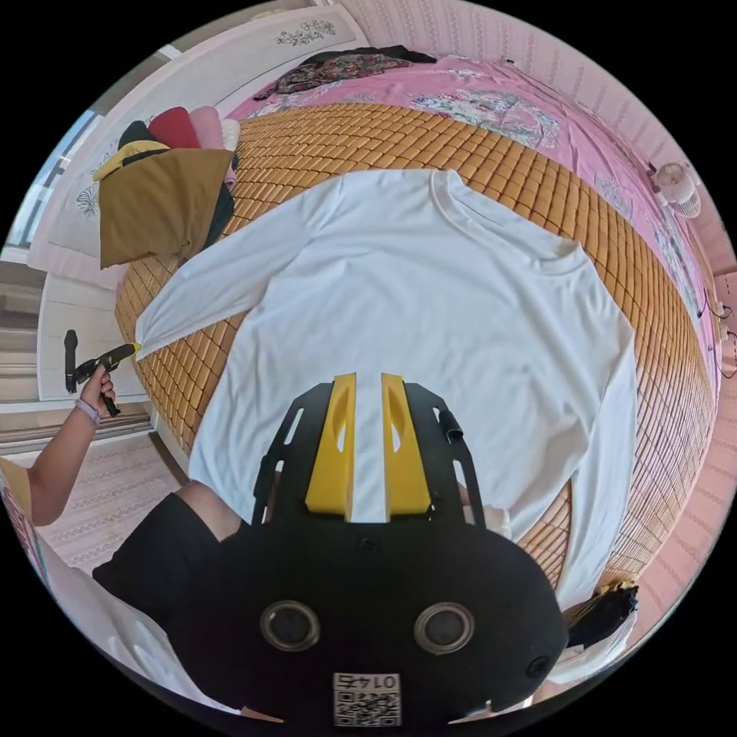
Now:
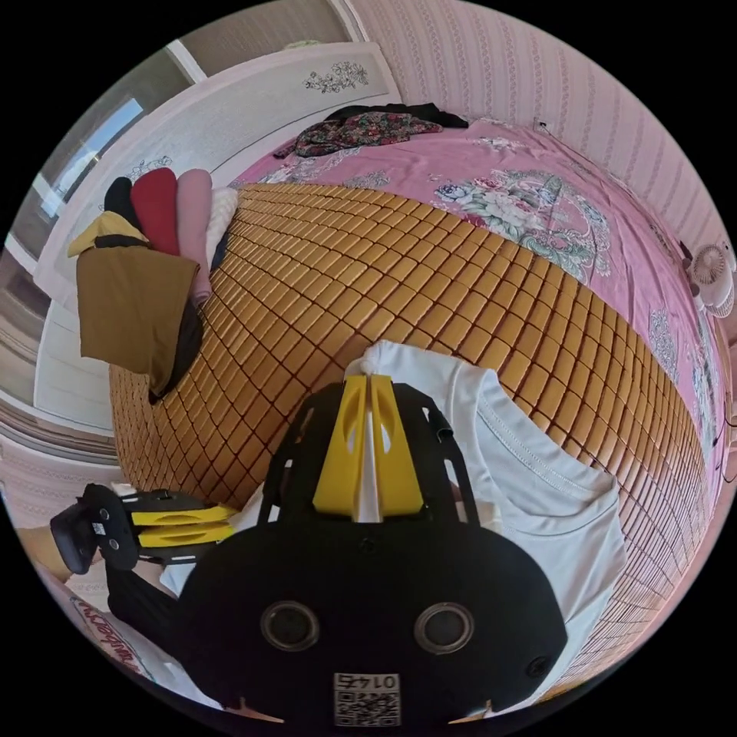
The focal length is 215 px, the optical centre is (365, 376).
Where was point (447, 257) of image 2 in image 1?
[426, 132]
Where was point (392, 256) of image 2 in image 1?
[387, 133]
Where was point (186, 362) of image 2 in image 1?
[221, 226]
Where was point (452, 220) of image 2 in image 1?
[427, 115]
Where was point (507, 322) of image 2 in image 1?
[472, 158]
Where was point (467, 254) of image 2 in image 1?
[440, 130]
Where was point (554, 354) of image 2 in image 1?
[509, 174]
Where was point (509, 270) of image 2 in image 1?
[471, 137]
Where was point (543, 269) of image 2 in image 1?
[497, 138]
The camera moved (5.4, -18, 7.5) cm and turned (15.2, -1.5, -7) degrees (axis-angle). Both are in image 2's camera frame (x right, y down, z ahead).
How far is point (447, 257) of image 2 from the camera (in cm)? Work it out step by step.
Same point in image 1: (426, 132)
Lens distortion: too large to triangulate
Estimated depth ≈ 21.7 cm
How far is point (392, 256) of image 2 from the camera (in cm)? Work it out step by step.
Same point in image 1: (387, 133)
Lens distortion: too large to triangulate
Estimated depth ≈ 23.1 cm
